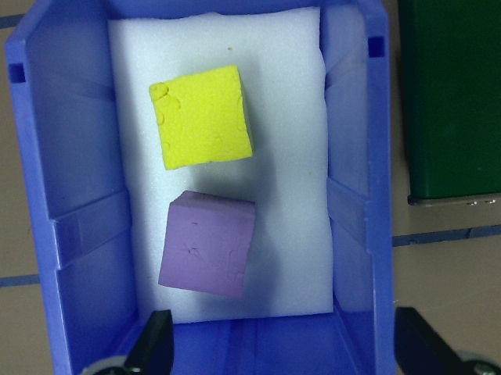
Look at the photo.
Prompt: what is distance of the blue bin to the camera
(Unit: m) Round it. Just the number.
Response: 0.23

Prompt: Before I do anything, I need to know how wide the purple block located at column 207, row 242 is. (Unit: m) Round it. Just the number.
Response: 0.06

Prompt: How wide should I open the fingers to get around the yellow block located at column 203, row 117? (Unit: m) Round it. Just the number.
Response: 0.06

